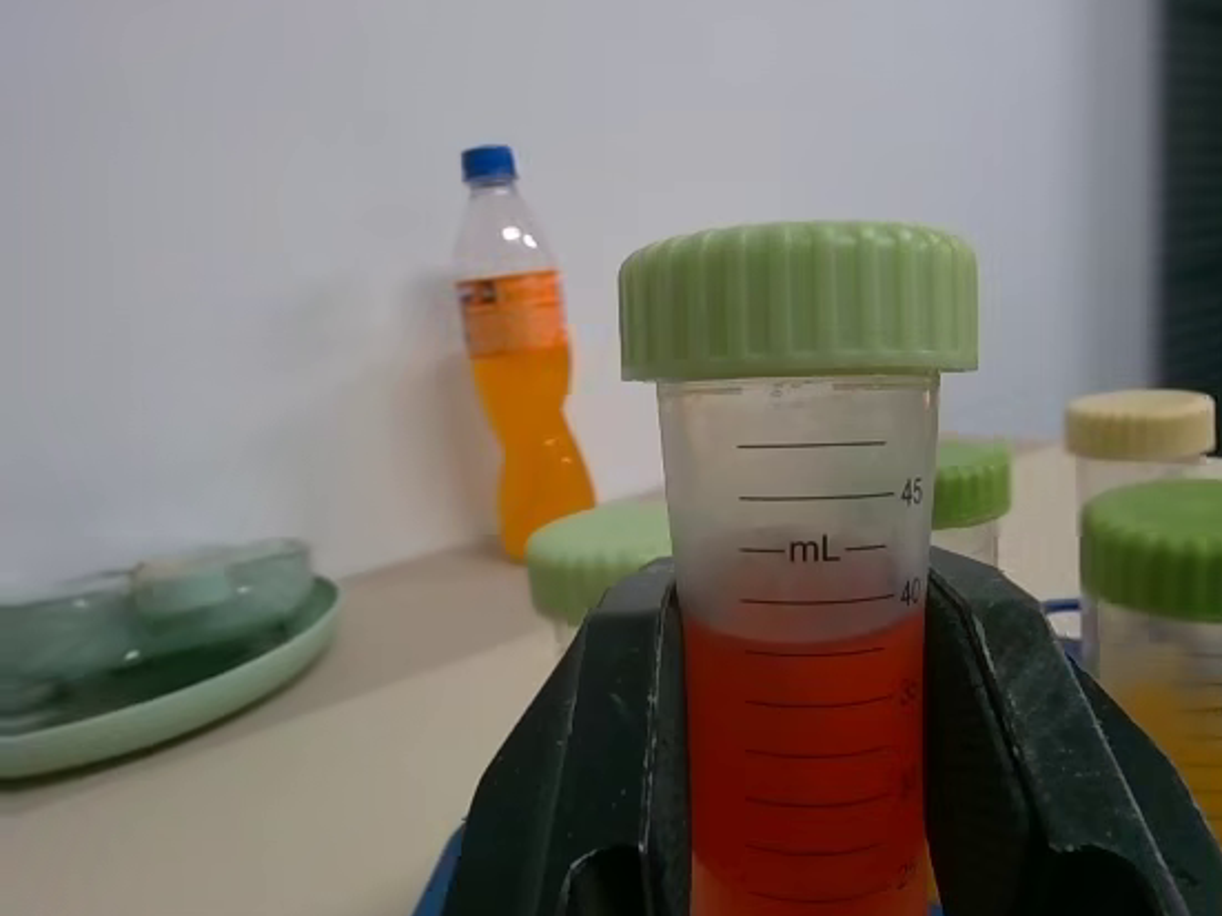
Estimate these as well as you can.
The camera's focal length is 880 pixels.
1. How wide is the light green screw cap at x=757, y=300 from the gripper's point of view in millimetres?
12
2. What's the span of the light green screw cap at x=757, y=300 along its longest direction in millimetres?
31
